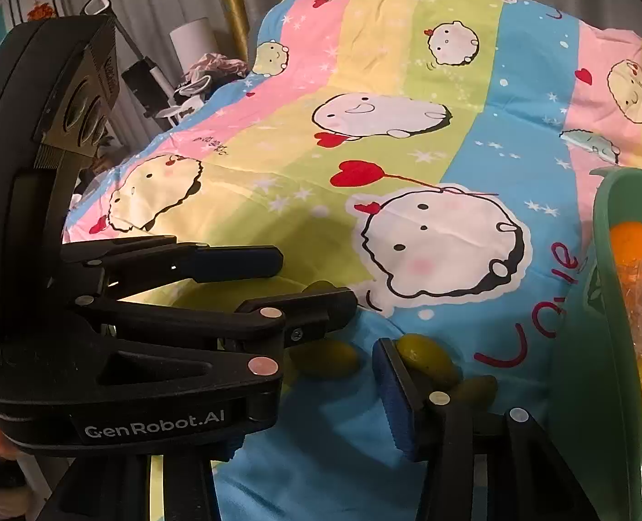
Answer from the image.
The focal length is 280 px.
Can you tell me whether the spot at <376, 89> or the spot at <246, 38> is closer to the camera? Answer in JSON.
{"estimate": "spot at <376, 89>"}
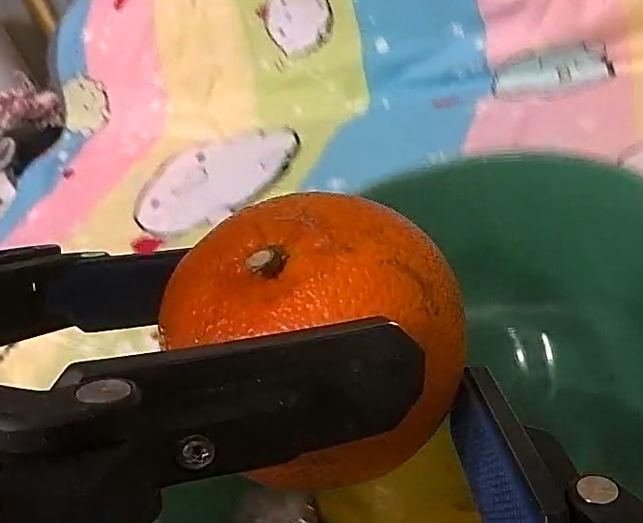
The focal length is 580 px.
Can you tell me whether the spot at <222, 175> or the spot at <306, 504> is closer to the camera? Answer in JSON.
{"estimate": "spot at <306, 504>"}
